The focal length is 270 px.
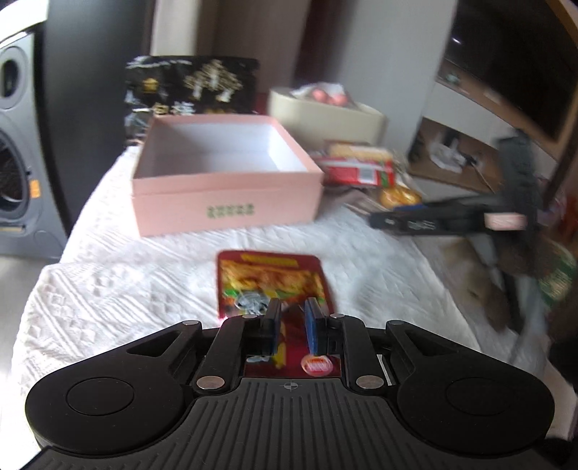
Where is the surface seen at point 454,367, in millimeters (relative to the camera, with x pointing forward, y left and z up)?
(59, -46, -36)

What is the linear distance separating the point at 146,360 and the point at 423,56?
1.28 m

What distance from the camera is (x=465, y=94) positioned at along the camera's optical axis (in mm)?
1027

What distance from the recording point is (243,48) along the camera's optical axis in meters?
0.69

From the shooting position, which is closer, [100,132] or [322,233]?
[322,233]

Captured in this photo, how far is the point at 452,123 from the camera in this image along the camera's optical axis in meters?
1.11

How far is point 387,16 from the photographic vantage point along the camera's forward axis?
2.438 feet

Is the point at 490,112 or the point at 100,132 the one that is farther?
the point at 490,112

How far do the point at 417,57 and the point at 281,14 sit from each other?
605mm

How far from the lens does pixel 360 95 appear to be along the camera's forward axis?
0.99 meters

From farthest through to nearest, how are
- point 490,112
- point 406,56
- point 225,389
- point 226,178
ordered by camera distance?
1. point 490,112
2. point 406,56
3. point 226,178
4. point 225,389

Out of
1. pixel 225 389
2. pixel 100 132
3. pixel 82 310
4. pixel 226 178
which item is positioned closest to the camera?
pixel 225 389

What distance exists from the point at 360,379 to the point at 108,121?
712 mm

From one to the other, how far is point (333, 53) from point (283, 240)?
1028mm

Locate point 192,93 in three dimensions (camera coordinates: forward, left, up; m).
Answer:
(0.392, 0.165, 0.245)

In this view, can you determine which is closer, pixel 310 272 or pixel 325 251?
pixel 310 272

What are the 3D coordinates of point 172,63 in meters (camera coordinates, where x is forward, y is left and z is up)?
(0.348, 0.194, 0.288)

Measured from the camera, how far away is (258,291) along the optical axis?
0.667ft

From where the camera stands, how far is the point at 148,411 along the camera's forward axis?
45 millimetres

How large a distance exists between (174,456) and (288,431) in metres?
0.02

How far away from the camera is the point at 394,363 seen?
7.8 centimetres

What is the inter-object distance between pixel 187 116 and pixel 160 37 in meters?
0.23

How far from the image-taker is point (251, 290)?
203 mm
